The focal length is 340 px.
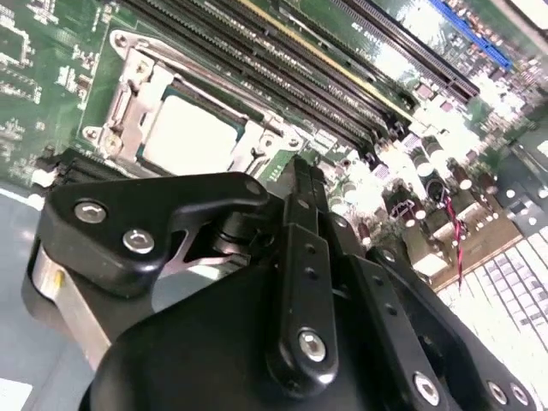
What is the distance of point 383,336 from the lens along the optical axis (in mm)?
72

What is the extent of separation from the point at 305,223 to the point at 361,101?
0.274 ft

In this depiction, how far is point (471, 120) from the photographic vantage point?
0.556 feet

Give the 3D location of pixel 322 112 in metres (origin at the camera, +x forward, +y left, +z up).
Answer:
(0.169, -0.025, 0.045)

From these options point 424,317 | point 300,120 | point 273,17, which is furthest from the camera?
point 300,120

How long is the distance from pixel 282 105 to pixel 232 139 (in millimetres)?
30

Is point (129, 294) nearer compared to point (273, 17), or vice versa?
point (129, 294)

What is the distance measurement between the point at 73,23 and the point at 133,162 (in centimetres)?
7.0

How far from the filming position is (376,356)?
0.071 m

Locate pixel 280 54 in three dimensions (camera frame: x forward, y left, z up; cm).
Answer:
(15.1, -0.3, 6.6)

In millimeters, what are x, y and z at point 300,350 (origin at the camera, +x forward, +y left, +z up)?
(61, -5, -26)

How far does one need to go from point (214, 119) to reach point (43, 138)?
10.1cm

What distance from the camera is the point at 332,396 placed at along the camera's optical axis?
63 mm

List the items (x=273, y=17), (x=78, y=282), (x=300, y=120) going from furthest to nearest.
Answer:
(x=300, y=120), (x=273, y=17), (x=78, y=282)

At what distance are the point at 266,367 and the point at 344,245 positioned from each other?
0.180 ft

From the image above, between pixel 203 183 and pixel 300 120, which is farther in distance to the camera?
pixel 300 120

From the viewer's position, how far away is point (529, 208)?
0.556ft

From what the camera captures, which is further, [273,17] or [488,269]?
[488,269]

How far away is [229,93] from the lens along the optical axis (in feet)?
0.537

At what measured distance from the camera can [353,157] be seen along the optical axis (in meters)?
0.186

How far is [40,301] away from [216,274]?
0.171 m

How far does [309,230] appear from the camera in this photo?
105 mm

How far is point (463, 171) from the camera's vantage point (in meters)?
0.184
